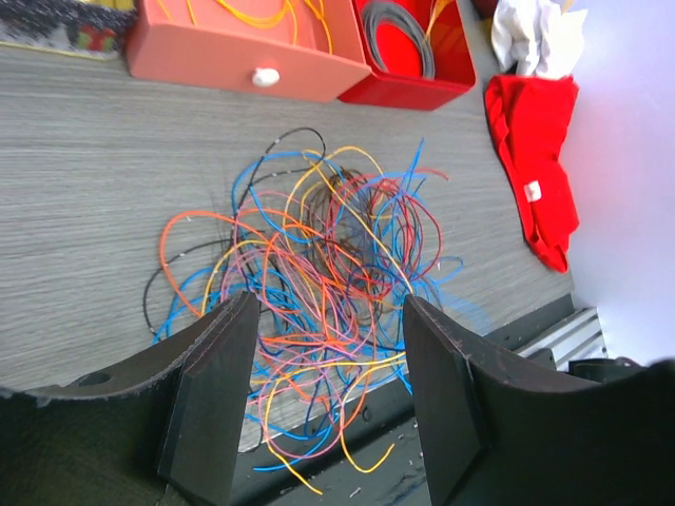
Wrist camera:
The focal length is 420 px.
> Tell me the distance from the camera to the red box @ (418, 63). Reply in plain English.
Approximately 51.3cm.
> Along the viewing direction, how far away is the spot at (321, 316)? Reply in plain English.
The camera is 35.5cm from the spot at (321, 316).
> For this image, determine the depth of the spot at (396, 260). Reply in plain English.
About 42.7cm.
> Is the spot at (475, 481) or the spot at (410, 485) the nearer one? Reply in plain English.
The spot at (475, 481) is closer to the camera.
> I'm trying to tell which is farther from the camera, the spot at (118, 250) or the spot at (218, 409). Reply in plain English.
The spot at (118, 250).
